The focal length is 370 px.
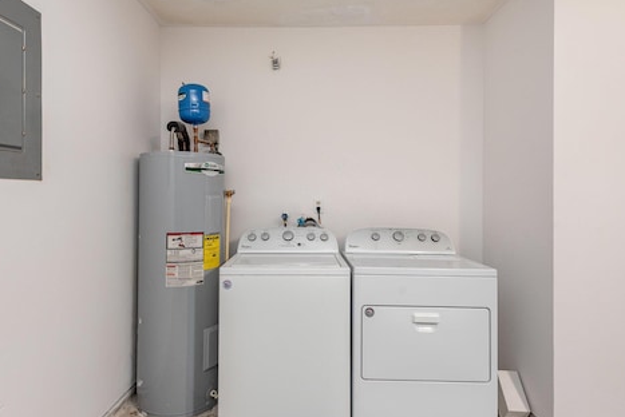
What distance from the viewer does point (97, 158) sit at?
1.76 meters

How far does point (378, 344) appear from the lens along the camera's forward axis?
1.81 metres

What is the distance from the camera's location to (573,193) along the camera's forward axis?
185 cm

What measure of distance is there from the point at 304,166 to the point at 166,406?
1625 millimetres

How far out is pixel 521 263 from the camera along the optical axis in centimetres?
212

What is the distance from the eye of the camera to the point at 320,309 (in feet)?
5.88

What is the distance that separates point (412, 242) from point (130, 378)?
1.83m

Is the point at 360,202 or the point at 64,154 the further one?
the point at 360,202

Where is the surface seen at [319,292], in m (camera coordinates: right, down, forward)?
(0.03, 0.39, 1.79)

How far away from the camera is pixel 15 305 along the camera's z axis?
50.7 inches

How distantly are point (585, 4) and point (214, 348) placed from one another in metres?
2.61

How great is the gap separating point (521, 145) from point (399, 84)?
875mm

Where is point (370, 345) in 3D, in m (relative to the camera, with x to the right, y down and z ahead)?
(0.27, 0.64, 1.81)

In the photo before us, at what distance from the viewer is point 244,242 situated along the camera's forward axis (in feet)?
7.49

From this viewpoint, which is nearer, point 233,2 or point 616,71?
point 616,71

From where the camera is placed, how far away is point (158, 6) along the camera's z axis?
2.23 meters

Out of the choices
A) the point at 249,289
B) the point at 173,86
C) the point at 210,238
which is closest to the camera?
the point at 249,289

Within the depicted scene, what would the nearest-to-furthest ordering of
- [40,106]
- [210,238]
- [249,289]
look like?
[40,106], [249,289], [210,238]

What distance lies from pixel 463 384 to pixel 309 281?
2.82ft

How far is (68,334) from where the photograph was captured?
5.19ft

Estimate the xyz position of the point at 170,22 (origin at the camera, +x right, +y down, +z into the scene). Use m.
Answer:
(-0.96, -1.26, 2.44)

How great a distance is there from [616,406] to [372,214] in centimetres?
154

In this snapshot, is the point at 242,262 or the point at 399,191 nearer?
the point at 242,262
